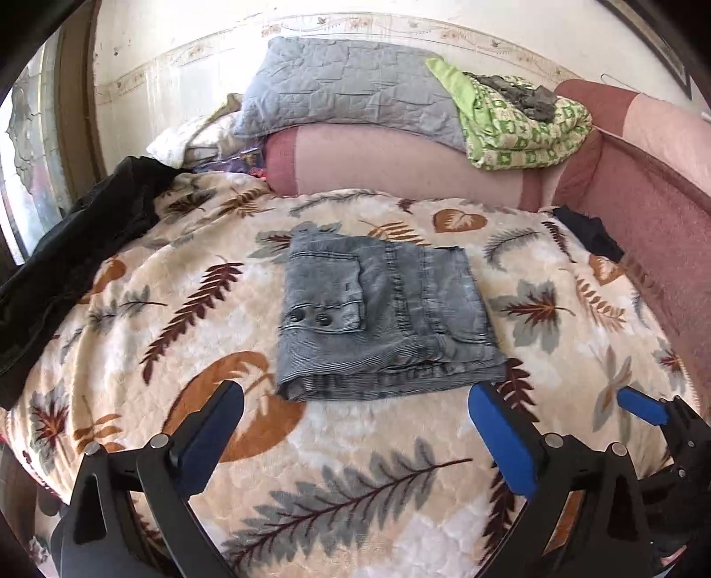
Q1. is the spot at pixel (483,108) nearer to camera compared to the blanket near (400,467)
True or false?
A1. false

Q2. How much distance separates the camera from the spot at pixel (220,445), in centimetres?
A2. 7.9 centimetres

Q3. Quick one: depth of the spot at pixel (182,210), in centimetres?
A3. 52.5 centimetres

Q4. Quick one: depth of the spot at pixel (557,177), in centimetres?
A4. 58.8 centimetres

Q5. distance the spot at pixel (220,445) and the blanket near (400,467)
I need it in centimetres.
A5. 15.7 centimetres

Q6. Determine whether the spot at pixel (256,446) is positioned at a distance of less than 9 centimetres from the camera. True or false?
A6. false

